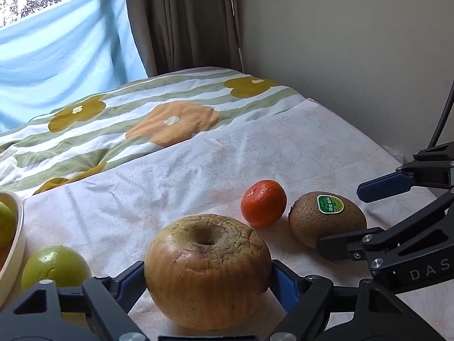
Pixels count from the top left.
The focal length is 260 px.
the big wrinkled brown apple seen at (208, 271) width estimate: 65mm
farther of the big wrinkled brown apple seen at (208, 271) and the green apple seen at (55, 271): the green apple
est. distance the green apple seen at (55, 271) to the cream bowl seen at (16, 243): 74mm
